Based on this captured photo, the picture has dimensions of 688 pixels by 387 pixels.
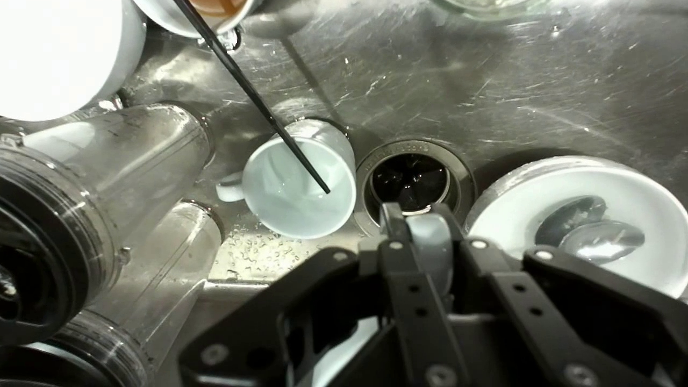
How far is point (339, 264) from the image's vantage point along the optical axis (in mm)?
117

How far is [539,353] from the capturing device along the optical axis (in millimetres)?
74

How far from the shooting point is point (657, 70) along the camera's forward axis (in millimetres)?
295

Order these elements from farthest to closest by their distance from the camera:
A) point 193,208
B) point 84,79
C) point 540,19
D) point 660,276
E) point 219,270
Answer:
point 219,270 > point 193,208 > point 660,276 > point 540,19 > point 84,79

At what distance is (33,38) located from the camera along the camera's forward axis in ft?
0.834

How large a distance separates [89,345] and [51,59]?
18.4 cm

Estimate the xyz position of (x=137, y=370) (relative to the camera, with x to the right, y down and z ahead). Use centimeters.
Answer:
(-13.4, 11.2, 25.3)

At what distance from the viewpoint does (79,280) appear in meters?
0.191

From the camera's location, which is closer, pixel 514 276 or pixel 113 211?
pixel 514 276

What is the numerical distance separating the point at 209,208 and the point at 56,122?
146 mm

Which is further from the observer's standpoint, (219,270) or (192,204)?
(219,270)

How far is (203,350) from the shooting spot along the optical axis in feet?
0.275

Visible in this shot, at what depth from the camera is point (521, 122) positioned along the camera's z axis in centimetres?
32.6

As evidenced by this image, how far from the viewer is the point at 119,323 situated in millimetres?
255

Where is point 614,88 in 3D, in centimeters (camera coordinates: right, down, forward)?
(20.6, -8.2, 30.4)

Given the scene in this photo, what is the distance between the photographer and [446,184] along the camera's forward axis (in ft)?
1.234

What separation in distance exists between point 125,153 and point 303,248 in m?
0.210

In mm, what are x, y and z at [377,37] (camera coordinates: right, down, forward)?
(24, -122, 307)

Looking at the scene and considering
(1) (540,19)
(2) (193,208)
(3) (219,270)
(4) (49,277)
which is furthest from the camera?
(3) (219,270)

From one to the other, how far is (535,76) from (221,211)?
1.021 feet

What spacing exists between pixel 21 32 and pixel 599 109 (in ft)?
1.360

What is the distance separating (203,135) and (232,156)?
3.7 cm

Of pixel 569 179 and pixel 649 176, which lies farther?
pixel 649 176
